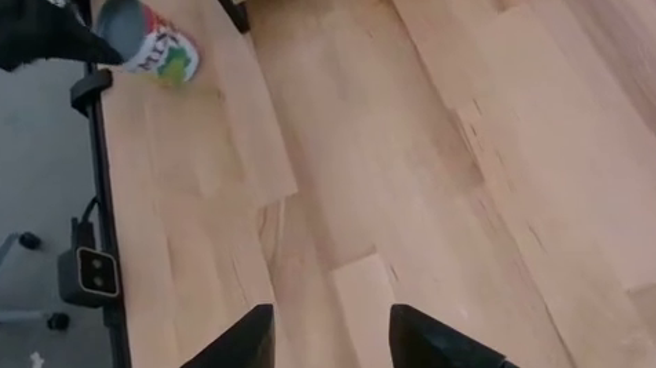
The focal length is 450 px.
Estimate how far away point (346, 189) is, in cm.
37.7
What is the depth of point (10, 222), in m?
1.785
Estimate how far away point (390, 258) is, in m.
0.346
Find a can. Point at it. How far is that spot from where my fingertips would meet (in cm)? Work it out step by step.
Where the fingertips would meet: pixel (338, 321), depth ≈ 10.9 cm
Can: pixel (156, 48), depth ≈ 42.2 cm
Forward = object depth − fingertip depth = 42.2 − 10.9 = 31.3 cm
Right of the fingertips ≈ -14.2 cm
Down from the fingertips ≈ -20.4 cm
Total distance = √(forward² + right² + down²) = √(31.3² + (-14.2)² + (-20.4)²) = 40.0 cm
